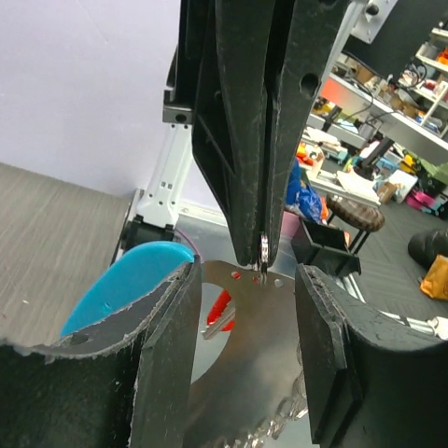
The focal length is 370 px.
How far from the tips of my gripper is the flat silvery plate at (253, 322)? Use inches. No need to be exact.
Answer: 1 in from the fingertips.
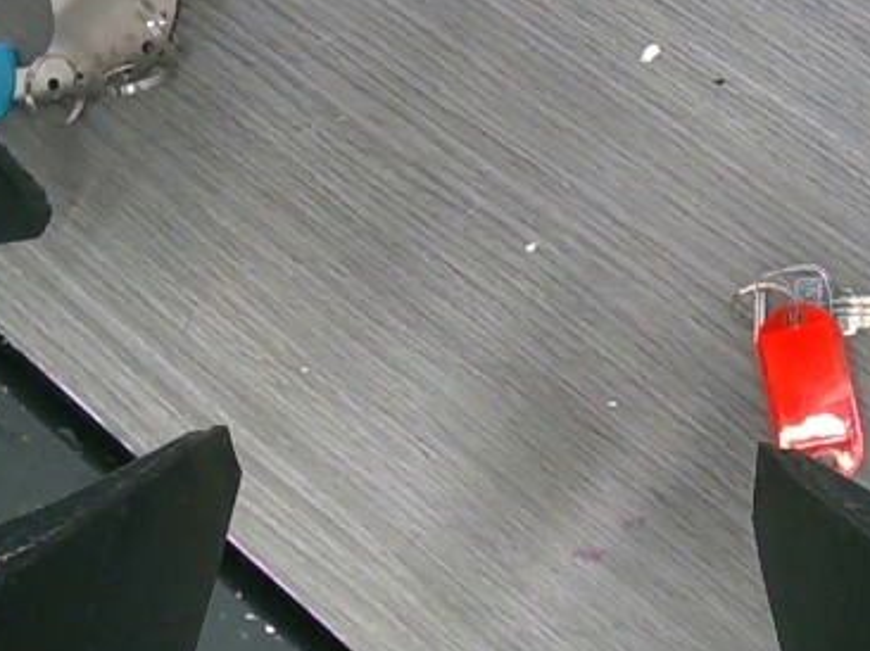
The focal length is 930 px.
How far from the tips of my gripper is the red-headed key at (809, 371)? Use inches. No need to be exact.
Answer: 5 in from the fingertips.
